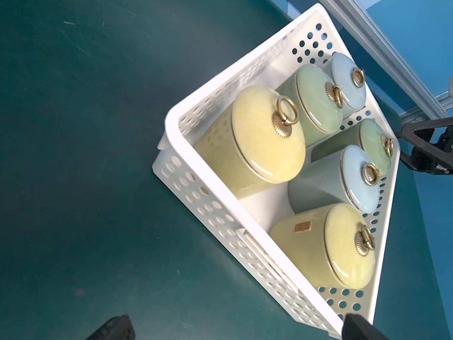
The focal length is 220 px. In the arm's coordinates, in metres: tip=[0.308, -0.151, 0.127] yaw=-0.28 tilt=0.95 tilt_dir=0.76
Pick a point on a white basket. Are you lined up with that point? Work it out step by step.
White basket: at (239, 222)
Where the gripper would land if lowered vertically: (160, 294)
Error right in the image ~ 0.030 m
Error up in the image ~ 0.049 m
Image right, in the arm's axes = (cos(yaw), sin(yaw)) = (cos(-0.28), sin(-0.28)) = (0.961, -0.276)
Image up, in the arm's axes = (-sin(yaw), cos(yaw)) = (0.276, 0.961)
Move = error right * image right + error up * image up = 0.030 * (0.961, -0.276) + 0.049 * (0.276, 0.961) = (0.042, 0.039) m
Target = tip + move = (0.308, -0.151) + (0.042, 0.039) = (0.350, -0.112) m
Length of the move = sqrt(0.042**2 + 0.039**2) = 0.057 m
Lined up (within 0.02 m)? 0.057 >= 0.02, so no
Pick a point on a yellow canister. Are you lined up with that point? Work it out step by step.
Yellow canister: at (252, 146)
Where the gripper would land if lowered vertically: (160, 294)
Error right in the image ~ 0.034 m
Error up in the image ~ 0.102 m
Image right, in the arm's axes = (cos(yaw), sin(yaw)) = (cos(-0.28), sin(-0.28)) = (0.961, -0.276)
Image up, in the arm's axes = (-sin(yaw), cos(yaw)) = (0.276, 0.961)
Move = error right * image right + error up * image up = 0.034 * (0.961, -0.276) + 0.102 * (0.276, 0.961) = (0.061, 0.089) m
Target = tip + move = (0.308, -0.151) + (0.061, 0.089) = (0.369, -0.062) m
Length of the move = sqrt(0.061**2 + 0.089**2) = 0.108 m
Lined up (within 0.02 m)? 0.108 >= 0.02, so no
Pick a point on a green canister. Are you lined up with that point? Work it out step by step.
Green canister: at (309, 87)
Where the gripper would land if lowered vertically: (160, 294)
Error right in the image ~ 0.111 m
Error up in the image ~ 0.191 m
Image right, in the arm's axes = (cos(yaw), sin(yaw)) = (cos(-0.28), sin(-0.28)) = (0.961, -0.276)
Image up, in the arm's axes = (-sin(yaw), cos(yaw)) = (0.276, 0.961)
Move = error right * image right + error up * image up = 0.111 * (0.961, -0.276) + 0.191 * (0.276, 0.961) = (0.159, 0.153) m
Target = tip + move = (0.308, -0.151) + (0.159, 0.153) = (0.467, 0.002) m
Length of the move = sqrt(0.159**2 + 0.153**2) = 0.221 m
Lined up (within 0.02 m)? 0.221 >= 0.02, so no
